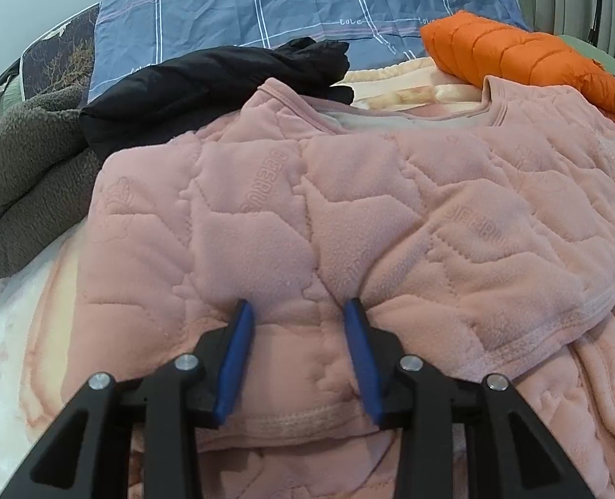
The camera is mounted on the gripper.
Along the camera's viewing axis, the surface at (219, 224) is 12.3 centimetres out.
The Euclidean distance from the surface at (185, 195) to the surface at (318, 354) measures 9.3 centimetres.
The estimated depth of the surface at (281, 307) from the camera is 11.3 centimetres.
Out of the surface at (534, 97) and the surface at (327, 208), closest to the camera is the surface at (327, 208).
